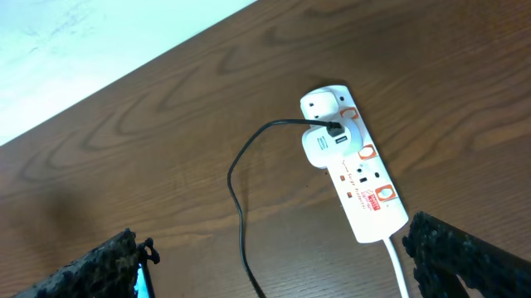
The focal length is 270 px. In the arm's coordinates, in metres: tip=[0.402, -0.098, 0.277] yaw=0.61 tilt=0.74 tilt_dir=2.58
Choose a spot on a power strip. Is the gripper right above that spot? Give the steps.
Power strip: pixel (342, 151)
Where the gripper would land: (335, 222)
Gap right in the picture ≈ 0.018 m
Gap up in the picture ≈ 0.084 m
Picture right, in the arm's axes = (cos(yaw), sin(yaw)) = (cos(0.61), sin(0.61)) = (0.820, 0.573)
Picture up, in the arm's axes = (-sin(yaw), cos(yaw)) = (-0.573, 0.820)
Move = gap right × picture right + gap up × picture up = 0.018 × (0.820, 0.573) + 0.084 × (-0.573, 0.820) = (-0.033, 0.079) m
Goal = tip + move = (0.402, -0.098) + (-0.033, 0.079) = (0.369, -0.019) m
Length of the move = √((-0.033)² + 0.079²) = 0.086 m
Lined up (within 0.02 m)? 0.086 ≥ 0.02, so no
